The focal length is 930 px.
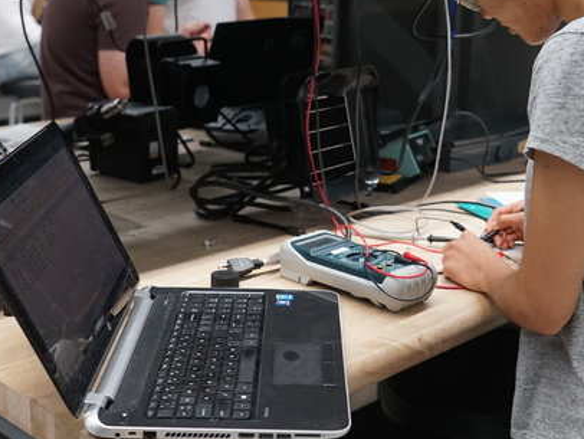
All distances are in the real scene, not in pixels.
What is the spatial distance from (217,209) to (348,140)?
0.28 metres

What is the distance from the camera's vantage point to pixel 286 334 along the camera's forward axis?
3.83ft

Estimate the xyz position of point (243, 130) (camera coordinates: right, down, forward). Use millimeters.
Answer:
(-121, -225, 2361)

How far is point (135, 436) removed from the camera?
94 cm

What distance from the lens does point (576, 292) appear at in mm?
1092

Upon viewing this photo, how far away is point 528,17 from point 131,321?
2.11 ft

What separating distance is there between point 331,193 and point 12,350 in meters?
0.81

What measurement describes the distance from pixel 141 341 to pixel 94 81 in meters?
1.86

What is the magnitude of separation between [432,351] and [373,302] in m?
0.12

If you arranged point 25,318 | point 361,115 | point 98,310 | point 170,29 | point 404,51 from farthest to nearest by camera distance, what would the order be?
point 170,29
point 404,51
point 361,115
point 98,310
point 25,318

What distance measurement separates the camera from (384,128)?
200 cm

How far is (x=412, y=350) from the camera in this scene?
119cm

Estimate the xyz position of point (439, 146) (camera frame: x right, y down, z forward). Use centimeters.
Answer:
(29, -15, 184)

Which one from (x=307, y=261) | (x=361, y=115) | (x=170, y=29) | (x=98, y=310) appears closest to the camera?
(x=98, y=310)

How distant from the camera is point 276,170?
1.85m

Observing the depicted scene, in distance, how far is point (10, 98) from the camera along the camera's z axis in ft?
15.4

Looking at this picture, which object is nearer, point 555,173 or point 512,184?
point 555,173

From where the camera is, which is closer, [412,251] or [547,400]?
[547,400]

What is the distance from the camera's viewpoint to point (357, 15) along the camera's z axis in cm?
213

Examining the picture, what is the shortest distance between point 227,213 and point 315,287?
1.37 feet

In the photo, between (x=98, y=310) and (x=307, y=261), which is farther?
(x=307, y=261)

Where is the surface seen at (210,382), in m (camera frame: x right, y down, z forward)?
(-0.09, 0.18, 1.04)

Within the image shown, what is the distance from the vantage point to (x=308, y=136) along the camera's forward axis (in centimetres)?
168
